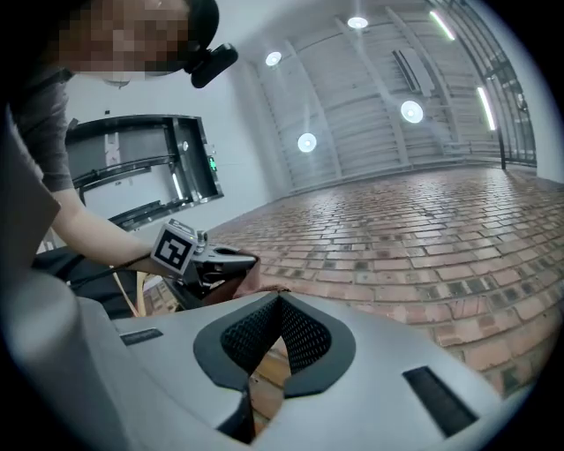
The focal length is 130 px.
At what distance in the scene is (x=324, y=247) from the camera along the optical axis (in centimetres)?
59.9

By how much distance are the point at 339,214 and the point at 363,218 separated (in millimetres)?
232

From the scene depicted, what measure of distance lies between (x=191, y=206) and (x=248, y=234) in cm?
171.5

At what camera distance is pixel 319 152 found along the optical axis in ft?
12.400

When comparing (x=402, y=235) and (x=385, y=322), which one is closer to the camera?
(x=385, y=322)

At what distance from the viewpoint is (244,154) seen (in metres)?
3.289

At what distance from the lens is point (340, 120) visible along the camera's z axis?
10.361 ft

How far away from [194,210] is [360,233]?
2.603 meters

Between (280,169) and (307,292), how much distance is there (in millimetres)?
4485

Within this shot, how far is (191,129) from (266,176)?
2.372m

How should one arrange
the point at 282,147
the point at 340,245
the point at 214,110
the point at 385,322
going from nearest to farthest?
the point at 385,322 → the point at 340,245 → the point at 214,110 → the point at 282,147

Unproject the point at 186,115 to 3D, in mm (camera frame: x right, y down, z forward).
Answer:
(-2058, -2377, 1986)

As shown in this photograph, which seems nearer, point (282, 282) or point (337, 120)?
point (282, 282)

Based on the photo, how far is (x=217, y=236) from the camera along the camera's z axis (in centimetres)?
155.2

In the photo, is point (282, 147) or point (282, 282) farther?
point (282, 147)

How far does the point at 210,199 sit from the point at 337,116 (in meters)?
4.190

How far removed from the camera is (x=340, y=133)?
3317mm

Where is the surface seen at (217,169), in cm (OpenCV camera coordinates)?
(-143.2, -123.4, 265.5)

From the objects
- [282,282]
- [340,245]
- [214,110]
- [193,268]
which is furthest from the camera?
[214,110]

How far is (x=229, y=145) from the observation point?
2902 millimetres

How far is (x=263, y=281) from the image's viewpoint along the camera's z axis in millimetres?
486

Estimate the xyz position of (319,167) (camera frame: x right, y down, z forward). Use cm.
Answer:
(118.5, -186.0, 395.8)

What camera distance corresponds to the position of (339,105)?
9.756ft
